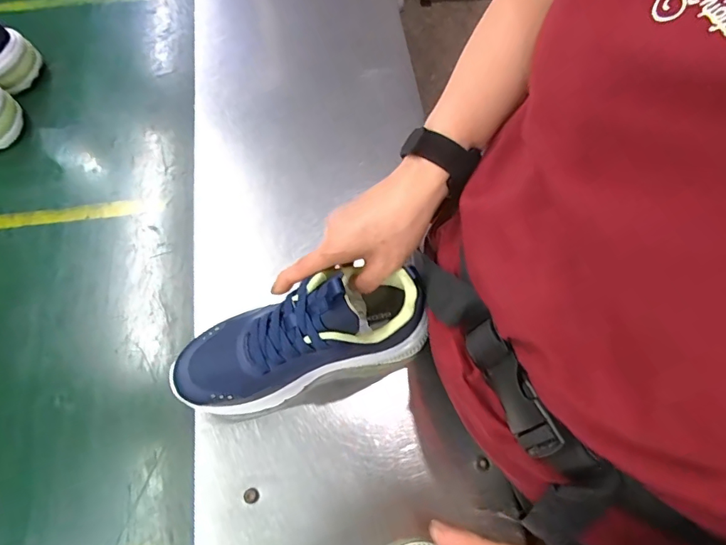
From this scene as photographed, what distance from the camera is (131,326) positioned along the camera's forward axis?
0.49 m

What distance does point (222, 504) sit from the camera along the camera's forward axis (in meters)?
0.40

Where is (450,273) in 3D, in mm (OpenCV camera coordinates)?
(64, 1, 344)

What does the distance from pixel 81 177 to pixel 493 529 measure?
56.4 centimetres

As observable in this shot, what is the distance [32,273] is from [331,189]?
0.33 meters

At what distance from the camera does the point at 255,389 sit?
0.39 meters

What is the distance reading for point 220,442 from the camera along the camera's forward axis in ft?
1.37

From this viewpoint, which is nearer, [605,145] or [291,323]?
[605,145]

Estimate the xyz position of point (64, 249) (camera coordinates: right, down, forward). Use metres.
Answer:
(-0.321, -0.025, 0.528)

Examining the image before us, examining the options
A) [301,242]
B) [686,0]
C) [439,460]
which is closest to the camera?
[686,0]

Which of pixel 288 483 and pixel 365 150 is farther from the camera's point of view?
pixel 365 150

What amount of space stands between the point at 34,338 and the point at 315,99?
0.40 meters

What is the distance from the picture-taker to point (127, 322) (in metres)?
0.49

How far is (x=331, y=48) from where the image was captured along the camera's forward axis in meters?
0.61

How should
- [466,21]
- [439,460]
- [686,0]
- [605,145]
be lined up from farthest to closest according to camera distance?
[466,21] > [439,460] > [605,145] > [686,0]

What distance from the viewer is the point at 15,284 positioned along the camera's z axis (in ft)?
1.67

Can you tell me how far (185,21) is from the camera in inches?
25.32

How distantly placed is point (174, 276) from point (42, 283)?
5.30 inches

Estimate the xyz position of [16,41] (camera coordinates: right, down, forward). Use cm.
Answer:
(-40.1, -26.9, 56.8)

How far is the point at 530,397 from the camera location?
26.8cm

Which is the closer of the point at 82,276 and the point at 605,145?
the point at 605,145

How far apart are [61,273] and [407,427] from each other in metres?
0.39

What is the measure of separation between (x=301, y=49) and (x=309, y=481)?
51.2cm
